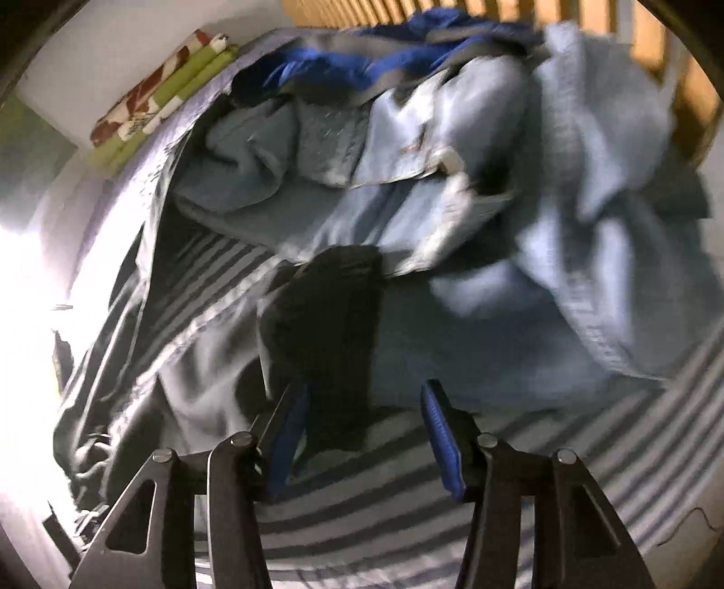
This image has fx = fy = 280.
> Which of the point at 175,306 and the point at 531,372 is at the front, depth-wise?
the point at 531,372
> Which of these two is further from the camera: the point at 450,270, the point at 158,230?
the point at 158,230
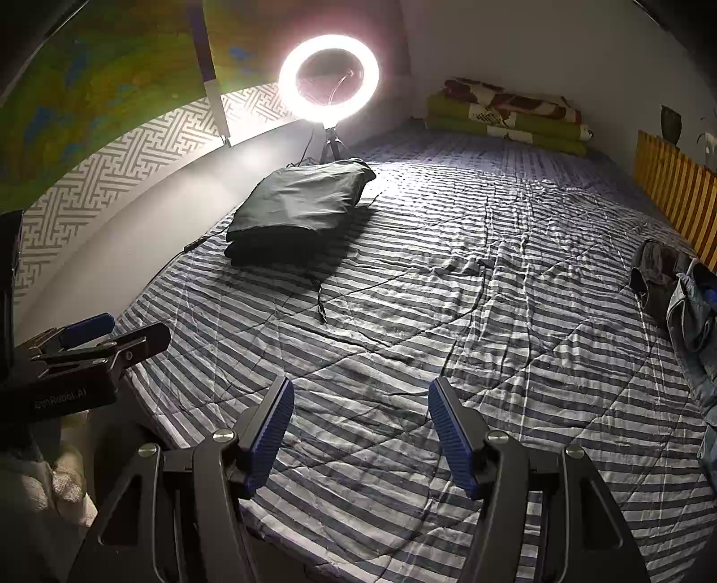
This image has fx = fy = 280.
> Which of the point at 474,302 and the point at 330,290 is at the front, depth-wise?
the point at 474,302
> Which of these two is further from the camera: the point at 311,485, the point at 483,329?
the point at 483,329
